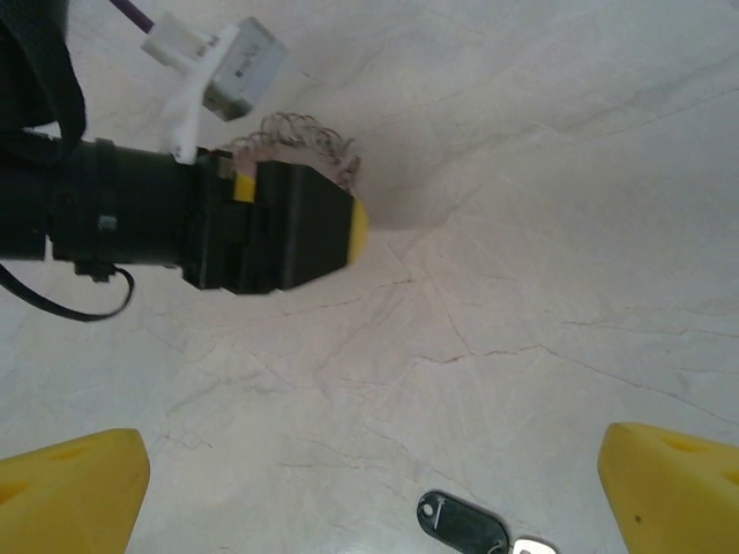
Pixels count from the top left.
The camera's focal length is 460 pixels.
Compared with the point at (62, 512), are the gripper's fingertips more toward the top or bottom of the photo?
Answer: top
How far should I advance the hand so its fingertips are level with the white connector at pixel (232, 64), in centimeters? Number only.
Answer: 16.8
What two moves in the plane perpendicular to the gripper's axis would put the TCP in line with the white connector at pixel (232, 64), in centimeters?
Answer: 6.5 left, then 6.9 up
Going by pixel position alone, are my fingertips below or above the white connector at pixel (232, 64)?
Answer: below
